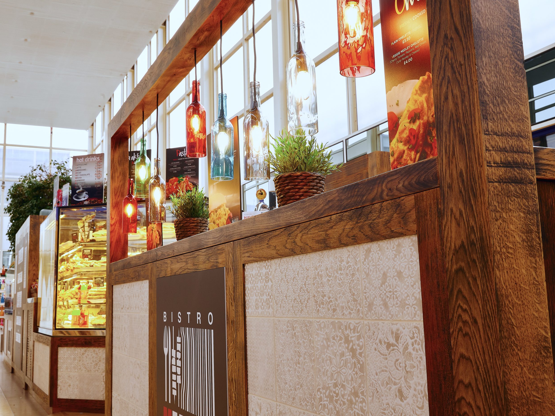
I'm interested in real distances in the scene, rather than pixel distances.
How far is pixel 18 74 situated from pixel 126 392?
1115cm

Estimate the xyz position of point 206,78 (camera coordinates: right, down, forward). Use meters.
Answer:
(-1.13, -2.08, 8.30)

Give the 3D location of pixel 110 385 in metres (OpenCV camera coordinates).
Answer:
(-0.97, 1.03, 2.99)

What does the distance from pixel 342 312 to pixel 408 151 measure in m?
0.55

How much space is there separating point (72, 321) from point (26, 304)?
1737 mm

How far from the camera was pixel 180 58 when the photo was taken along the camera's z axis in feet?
7.77

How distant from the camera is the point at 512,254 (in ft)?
2.76

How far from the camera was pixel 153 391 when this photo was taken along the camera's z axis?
2326mm

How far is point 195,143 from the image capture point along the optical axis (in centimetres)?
241

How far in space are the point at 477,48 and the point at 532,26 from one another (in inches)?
130

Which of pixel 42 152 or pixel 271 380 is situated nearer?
pixel 271 380

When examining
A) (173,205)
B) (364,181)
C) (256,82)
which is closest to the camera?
(364,181)

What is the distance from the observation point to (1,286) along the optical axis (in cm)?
1823

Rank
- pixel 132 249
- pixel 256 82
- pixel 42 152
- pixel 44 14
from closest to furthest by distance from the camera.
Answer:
pixel 256 82
pixel 132 249
pixel 44 14
pixel 42 152

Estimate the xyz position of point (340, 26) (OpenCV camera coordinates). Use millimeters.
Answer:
(175, -507, 1439)

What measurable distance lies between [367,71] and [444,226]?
663 millimetres

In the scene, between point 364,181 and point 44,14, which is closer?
point 364,181

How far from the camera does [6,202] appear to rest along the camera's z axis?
626 inches

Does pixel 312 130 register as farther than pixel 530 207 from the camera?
Yes

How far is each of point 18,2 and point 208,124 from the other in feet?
13.7

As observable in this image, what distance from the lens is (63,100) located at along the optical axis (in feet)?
44.3

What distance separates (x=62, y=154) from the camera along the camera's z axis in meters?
16.3

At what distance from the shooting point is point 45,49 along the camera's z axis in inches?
417
